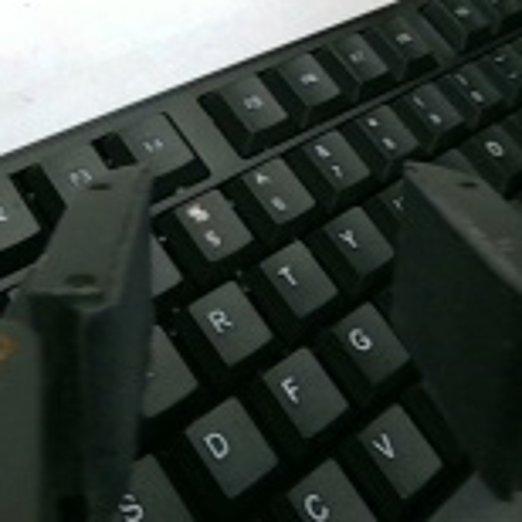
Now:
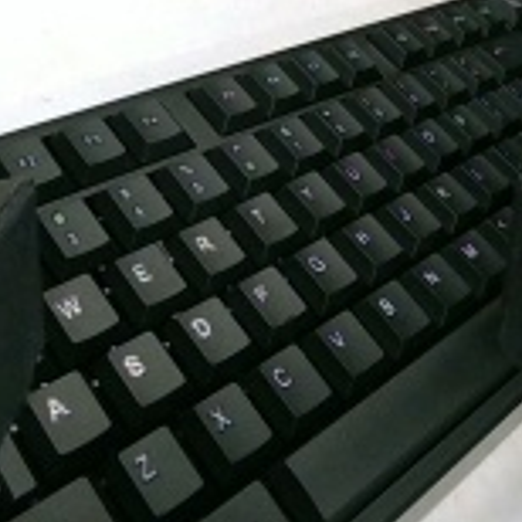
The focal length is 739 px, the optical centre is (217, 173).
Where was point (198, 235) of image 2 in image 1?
[212, 309]
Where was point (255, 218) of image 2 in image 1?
[285, 279]
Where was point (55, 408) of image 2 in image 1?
out of view
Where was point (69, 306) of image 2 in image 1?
hidden
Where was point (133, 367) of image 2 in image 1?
[129, 512]
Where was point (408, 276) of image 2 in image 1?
hidden
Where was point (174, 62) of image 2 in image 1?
[184, 41]
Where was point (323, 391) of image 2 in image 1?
out of view
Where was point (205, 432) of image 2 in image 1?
out of view
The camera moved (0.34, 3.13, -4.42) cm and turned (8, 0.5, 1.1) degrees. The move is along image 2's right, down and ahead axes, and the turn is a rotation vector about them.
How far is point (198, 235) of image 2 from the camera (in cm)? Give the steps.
In image 1: (212, 309)
Lens distortion: small
Corrected for the turn = (212, 309) rotated by (-8, -0.5, -1.1) degrees = (209, 419)
Shift in y = 419 - 235 = 184 px
Pixels from centre = 419 - 173 = 246 px
Depth = (focal length * move down - pixels from centre * move ahead) / shift = (739 * 3.13 - 246 * (-4.42)) / 184 = (2313.07 - (-1087.32)) / 184 = 3400.39 / 184 = 18.5 cm
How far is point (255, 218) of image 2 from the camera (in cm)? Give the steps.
In image 1: (285, 279)
Lens distortion: small
Corrected for the turn = (285, 279) rotated by (-8, -0.5, -1.1) degrees = (284, 386)
Shift in y = 386 - 218 = 168 px
Pixels from centre = 386 - 173 = 213 px
Depth = (focal length * move down - pixels from centre * move ahead) / shift = (739 * 3.13 - 213 * (-4.42)) / 168 = (2313.07 - (-941.46)) / 168 = 3254.53 / 168 = 19.4 cm
